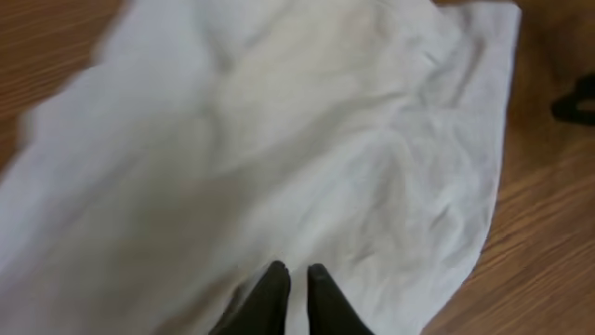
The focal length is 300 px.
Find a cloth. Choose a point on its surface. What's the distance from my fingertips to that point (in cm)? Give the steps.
Where the fingertips would meet: pixel (295, 275), depth ~ 9.5 cm
Cloth: pixel (307, 140), depth ~ 23.3 cm
Forward = object depth - fingertip depth = 23.3 - 9.5 = 13.8 cm
Right of the fingertips ~ 0.7 cm
Down from the fingertips ~ -5.6 cm
Distance = sqrt(forward**2 + right**2 + down**2) = sqrt(13.8**2 + 0.7**2 + (-5.6)**2) = 14.9 cm
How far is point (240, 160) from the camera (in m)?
0.222
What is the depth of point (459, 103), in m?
0.262
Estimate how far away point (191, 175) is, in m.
0.214
